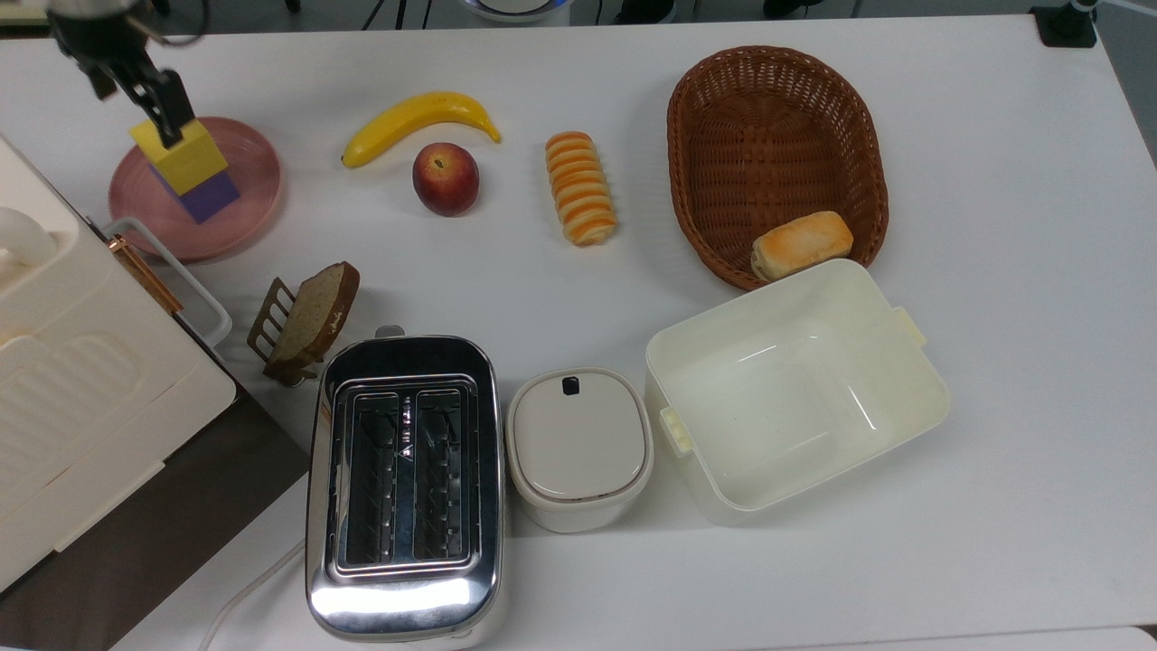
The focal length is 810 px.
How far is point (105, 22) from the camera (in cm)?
67.3
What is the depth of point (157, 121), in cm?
76.4
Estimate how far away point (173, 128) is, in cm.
75.8
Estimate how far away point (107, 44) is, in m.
0.691
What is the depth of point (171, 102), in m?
0.740
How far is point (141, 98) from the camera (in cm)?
75.0
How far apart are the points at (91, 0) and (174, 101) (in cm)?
11.3
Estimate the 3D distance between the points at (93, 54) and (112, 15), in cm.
4.5
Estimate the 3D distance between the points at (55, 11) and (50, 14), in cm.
1.4
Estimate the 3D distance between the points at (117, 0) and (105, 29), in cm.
3.4
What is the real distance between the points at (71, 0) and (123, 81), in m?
0.103
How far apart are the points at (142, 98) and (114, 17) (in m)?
0.089
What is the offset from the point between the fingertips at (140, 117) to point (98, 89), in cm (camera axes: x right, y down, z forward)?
-3.7, -2.6, -1.0
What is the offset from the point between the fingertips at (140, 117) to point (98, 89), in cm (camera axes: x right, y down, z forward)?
-3.7, -2.6, -1.1
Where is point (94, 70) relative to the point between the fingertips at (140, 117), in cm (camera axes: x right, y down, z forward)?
-3.1, -3.9, -2.6
